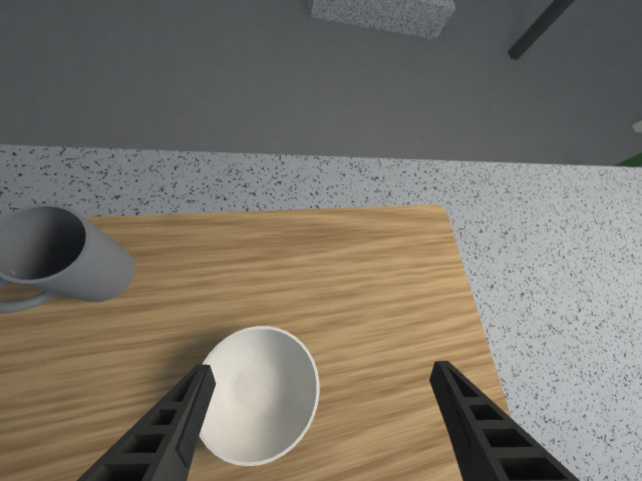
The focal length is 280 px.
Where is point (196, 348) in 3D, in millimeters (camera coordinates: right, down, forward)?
(-145, 125, 330)

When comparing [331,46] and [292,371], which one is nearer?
[292,371]

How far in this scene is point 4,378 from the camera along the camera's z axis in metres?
0.28

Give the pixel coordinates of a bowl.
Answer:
[259,396]

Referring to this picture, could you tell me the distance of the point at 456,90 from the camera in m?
1.77

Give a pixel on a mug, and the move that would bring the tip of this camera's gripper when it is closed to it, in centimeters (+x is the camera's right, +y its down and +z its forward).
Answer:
[52, 250], offset (-27.4, -4.3, 17.7)

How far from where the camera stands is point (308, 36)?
62.78 inches

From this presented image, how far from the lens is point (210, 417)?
0.953 feet

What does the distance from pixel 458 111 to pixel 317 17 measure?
997 millimetres

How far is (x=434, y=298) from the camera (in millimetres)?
429

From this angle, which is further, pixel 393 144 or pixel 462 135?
pixel 462 135

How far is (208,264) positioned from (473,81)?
84.39 inches

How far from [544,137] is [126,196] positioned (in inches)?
91.05

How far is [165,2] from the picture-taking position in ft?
4.65

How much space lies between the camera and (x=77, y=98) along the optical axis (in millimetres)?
1140

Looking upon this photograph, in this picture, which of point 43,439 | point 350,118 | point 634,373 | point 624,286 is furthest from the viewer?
point 350,118

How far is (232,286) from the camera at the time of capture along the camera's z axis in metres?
0.36

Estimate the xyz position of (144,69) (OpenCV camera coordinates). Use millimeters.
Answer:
(-781, -759, 1262)

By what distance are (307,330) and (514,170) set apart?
520mm
